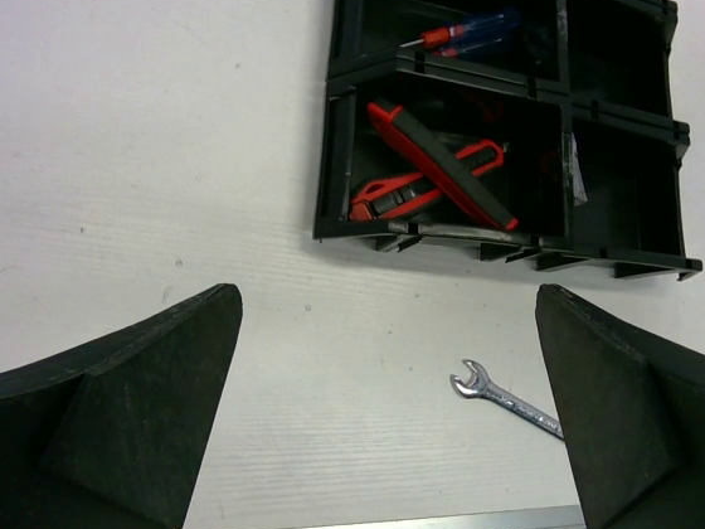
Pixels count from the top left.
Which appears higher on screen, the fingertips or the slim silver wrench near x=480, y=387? the fingertips
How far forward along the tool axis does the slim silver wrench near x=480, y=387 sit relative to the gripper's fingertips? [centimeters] 7.3 cm
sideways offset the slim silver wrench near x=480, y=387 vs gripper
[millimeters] right 64 mm
